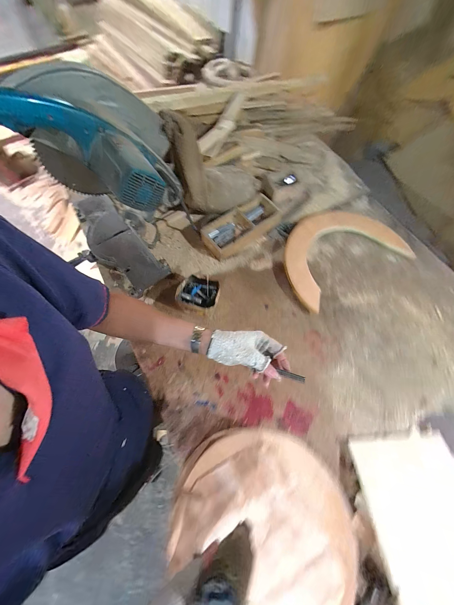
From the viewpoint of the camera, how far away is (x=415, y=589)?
42.7cm

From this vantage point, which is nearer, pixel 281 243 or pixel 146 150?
pixel 146 150

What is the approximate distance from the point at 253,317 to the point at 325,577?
0.532m

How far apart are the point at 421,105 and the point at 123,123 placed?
1.122 meters

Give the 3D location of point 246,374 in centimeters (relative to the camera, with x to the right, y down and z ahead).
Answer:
(5.7, 21.0, 62.8)

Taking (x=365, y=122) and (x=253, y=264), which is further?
(x=365, y=122)

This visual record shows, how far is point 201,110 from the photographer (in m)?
0.803

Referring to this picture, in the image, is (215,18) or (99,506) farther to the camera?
(215,18)

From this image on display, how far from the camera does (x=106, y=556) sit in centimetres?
96.7

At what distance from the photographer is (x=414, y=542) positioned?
18.60 inches

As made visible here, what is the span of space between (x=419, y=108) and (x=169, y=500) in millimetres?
2060

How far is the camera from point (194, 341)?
1.292 ft

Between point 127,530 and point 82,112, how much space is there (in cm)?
158.3

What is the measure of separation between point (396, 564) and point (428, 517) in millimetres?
136

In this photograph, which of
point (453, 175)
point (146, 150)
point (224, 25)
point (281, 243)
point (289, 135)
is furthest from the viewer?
point (224, 25)

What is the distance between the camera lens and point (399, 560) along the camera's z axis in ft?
1.472

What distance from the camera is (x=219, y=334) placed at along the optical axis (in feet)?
1.287

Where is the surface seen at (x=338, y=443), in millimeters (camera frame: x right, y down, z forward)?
(292, 369, 560)

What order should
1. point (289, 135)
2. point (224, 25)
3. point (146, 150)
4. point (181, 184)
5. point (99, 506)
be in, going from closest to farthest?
1. point (99, 506)
2. point (146, 150)
3. point (181, 184)
4. point (289, 135)
5. point (224, 25)

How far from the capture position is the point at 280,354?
402mm

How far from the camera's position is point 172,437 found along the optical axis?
1.855 feet

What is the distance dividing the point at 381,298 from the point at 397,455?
433 millimetres

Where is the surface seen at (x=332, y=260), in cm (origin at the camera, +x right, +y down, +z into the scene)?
(37.5, -15.0, 76.1)
